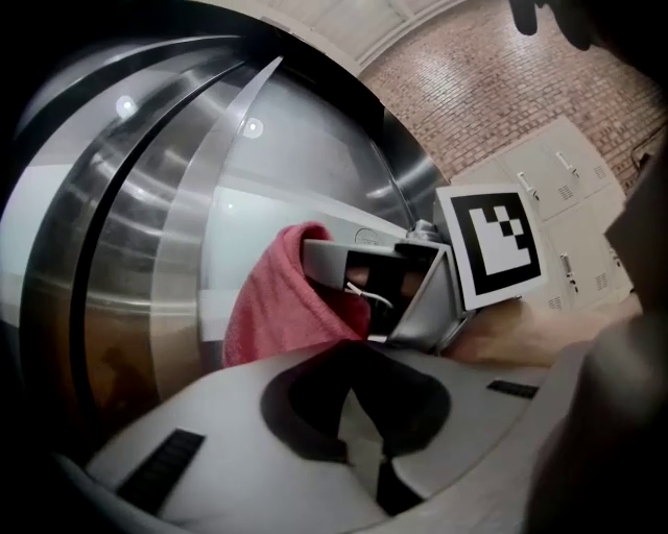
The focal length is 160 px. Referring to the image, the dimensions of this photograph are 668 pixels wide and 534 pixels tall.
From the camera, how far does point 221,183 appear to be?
6.82 inches

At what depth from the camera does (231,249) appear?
6.32 inches

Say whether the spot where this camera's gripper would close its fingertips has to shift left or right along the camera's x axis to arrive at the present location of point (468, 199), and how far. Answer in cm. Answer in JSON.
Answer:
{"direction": "right", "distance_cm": 7.8}

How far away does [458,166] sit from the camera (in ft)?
3.13

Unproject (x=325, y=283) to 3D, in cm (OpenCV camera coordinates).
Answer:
(-1.2, 1.5, 12.3)

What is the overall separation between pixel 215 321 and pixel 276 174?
0.25 m

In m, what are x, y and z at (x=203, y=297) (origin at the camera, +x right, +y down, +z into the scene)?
(-0.135, 0.033, 0.124)

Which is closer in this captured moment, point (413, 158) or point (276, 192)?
point (276, 192)

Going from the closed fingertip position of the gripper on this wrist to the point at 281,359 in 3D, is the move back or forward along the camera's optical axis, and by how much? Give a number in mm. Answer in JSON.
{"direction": "back", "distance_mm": 50}

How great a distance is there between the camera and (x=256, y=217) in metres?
0.20

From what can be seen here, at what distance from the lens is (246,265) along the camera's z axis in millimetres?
168

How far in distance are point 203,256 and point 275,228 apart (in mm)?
101

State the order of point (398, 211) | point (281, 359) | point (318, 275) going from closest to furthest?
point (281, 359) < point (318, 275) < point (398, 211)

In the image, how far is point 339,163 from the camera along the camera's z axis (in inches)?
16.48

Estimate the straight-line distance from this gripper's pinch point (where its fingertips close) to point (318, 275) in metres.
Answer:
0.05

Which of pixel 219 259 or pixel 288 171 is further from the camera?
pixel 288 171

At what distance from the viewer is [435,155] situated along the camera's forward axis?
3.582 feet

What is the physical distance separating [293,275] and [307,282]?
13 millimetres

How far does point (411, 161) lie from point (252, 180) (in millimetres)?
824

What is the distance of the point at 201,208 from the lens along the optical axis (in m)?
0.14

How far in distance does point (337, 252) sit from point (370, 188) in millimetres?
443

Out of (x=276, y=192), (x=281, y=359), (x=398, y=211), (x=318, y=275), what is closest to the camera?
(x=281, y=359)

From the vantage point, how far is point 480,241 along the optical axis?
3.17 inches

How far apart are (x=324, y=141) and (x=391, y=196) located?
12.96 inches

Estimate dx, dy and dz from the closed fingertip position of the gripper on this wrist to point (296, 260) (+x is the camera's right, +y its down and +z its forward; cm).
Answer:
(-4.5, -5.6, 1.9)

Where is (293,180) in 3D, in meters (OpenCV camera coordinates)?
(-0.089, -0.157, 0.270)
